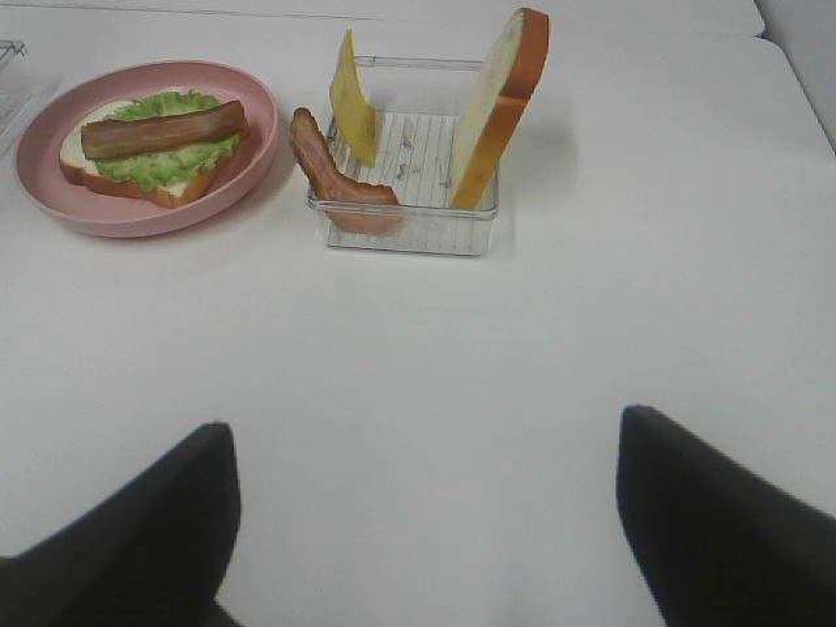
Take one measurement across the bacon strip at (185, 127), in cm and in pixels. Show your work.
True span ≈ 12.4 cm
Edge pixels: (83, 143), (244, 119)
Apparent span = √((244 - 83)² + (143 - 119)²) = 163 px
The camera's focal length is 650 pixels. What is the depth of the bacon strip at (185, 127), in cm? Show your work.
Depth = focal length · true span / apparent span = 650 · 12.4 / 163 = 49.4 cm
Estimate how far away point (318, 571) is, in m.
0.336
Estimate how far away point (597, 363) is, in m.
0.416
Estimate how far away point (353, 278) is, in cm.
46.5
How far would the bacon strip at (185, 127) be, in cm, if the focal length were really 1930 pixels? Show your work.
Depth = focal length · true span / apparent span = 1930 · 12.4 / 163 = 146.8 cm
